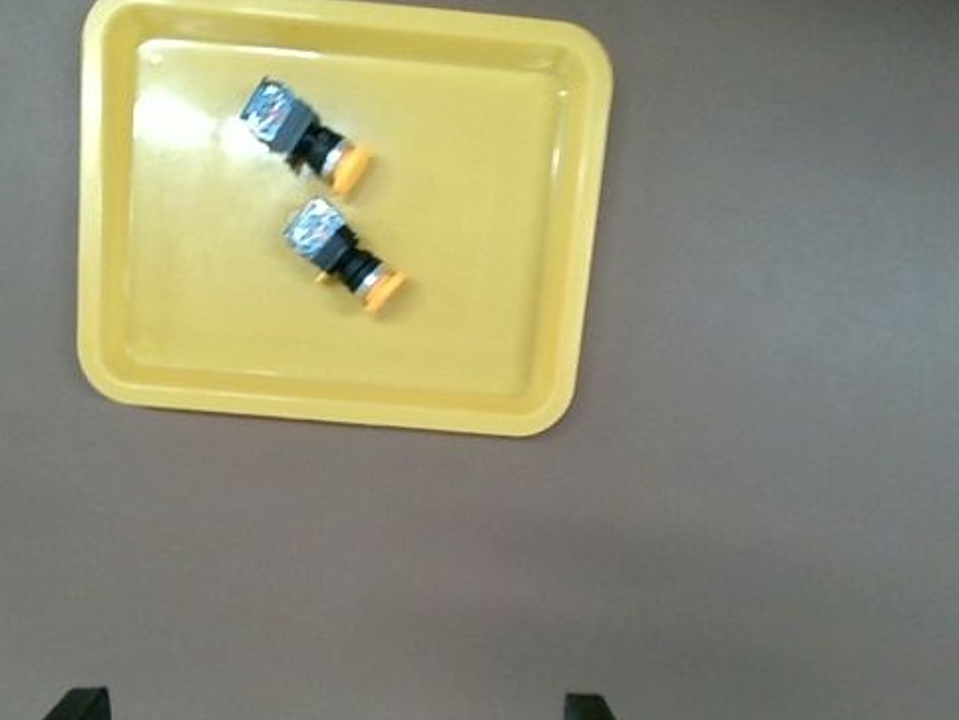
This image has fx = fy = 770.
The real width of the yellow tray at pixel (x=510, y=209) is roughly 13.1 inches.
The depth of the yellow tray at pixel (x=510, y=209) is 20.5 inches.
